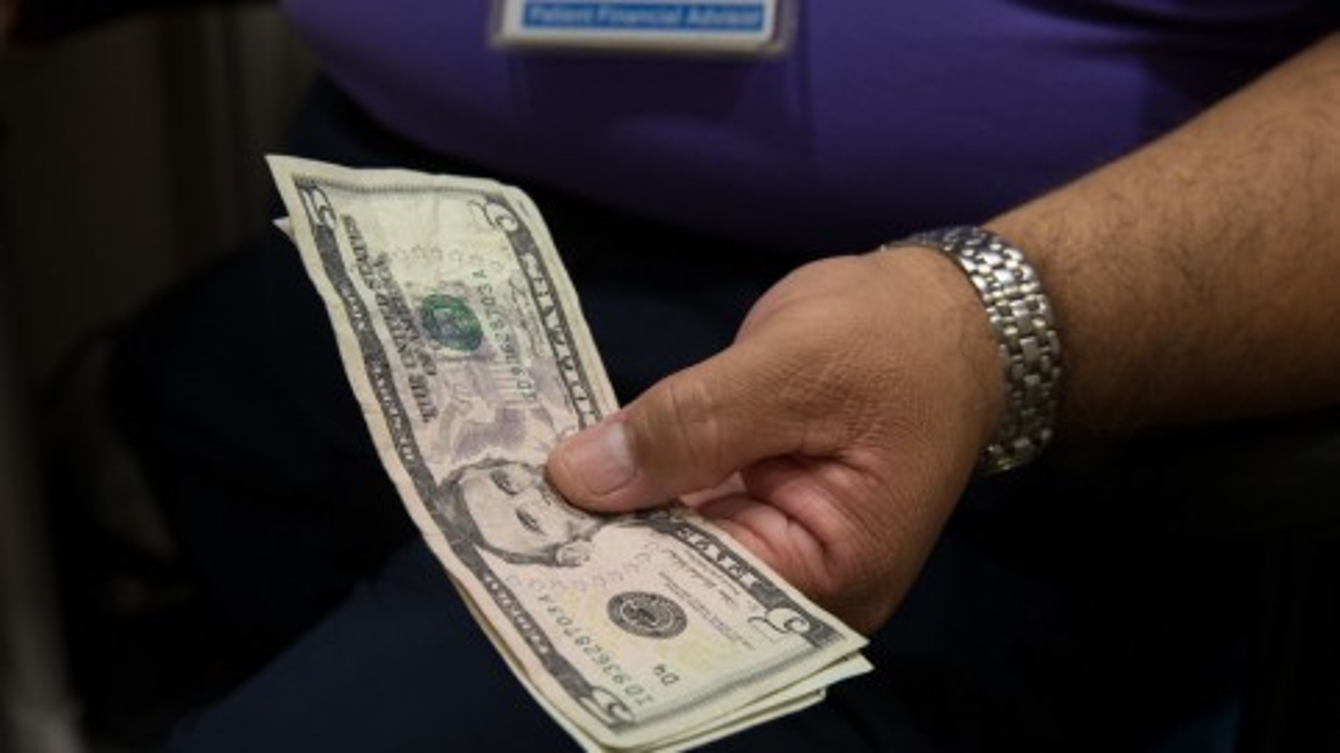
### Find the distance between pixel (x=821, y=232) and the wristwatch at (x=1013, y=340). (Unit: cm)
11.4

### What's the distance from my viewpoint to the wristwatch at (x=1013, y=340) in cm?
69.9

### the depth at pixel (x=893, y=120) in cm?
76.7

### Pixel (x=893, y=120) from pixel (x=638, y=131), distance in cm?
9.0

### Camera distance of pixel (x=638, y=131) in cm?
80.2

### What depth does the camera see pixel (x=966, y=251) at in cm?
70.6

